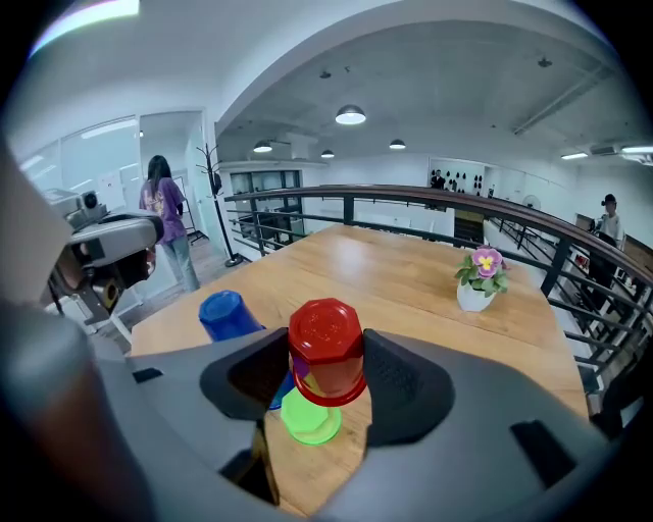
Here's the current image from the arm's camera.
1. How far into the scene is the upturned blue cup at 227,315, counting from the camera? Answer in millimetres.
124 mm
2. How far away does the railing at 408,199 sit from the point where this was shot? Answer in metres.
0.726 m
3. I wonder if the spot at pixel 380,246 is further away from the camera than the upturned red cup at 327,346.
yes
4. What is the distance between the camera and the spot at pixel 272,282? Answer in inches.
16.6 in
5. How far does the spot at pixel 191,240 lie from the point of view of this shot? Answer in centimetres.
351.6 cm
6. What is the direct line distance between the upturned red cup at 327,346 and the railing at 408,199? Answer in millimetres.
850 mm
